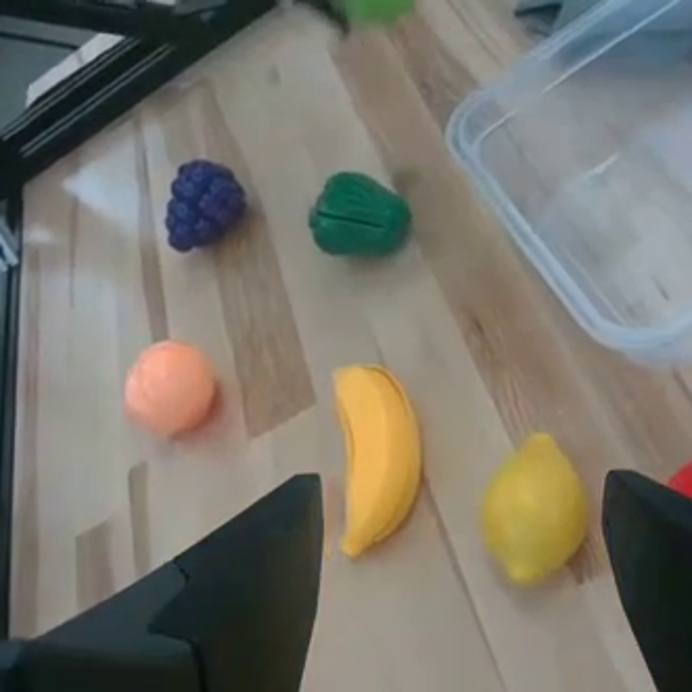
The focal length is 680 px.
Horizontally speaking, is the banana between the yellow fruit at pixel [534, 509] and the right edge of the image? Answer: No.
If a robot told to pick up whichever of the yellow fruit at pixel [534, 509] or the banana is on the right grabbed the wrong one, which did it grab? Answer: The banana.
